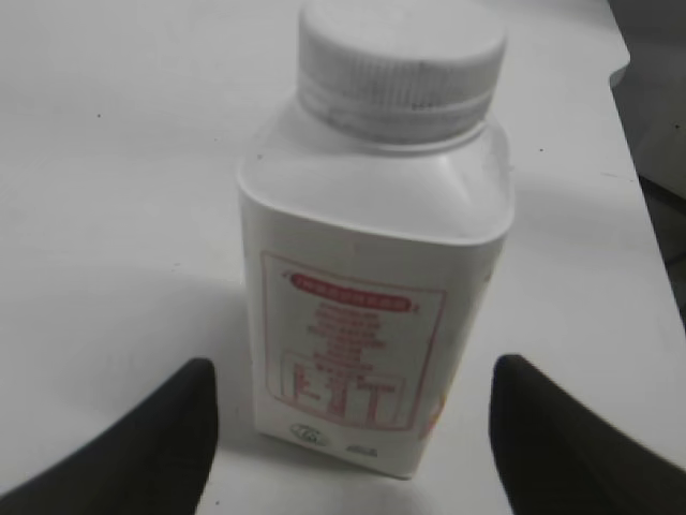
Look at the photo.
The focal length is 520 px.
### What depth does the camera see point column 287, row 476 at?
Depth: 0.161 metres.

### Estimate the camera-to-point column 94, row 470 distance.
About 0.075 metres from the camera.

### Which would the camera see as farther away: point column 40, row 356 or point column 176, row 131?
Point column 176, row 131 is the more distant one.

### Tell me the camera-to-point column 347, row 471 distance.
Estimated at 0.166 metres.

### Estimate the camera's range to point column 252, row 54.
Roughly 0.322 metres.

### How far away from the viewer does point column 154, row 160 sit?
Close to 0.242 metres.

